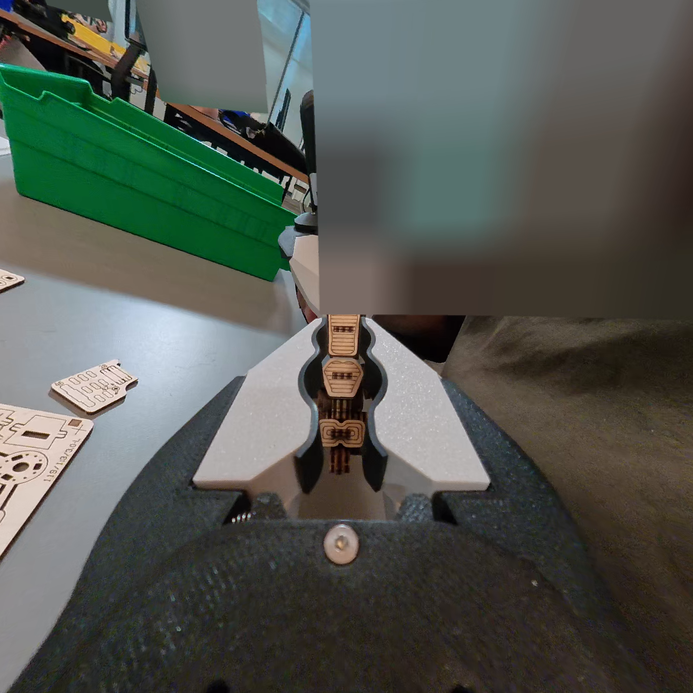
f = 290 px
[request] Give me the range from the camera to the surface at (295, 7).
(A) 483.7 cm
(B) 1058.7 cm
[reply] A
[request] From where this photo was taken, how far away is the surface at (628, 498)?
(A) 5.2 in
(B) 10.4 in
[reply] A
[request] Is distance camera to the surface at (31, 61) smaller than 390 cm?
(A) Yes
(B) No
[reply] A
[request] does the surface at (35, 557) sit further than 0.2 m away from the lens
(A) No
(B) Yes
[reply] A
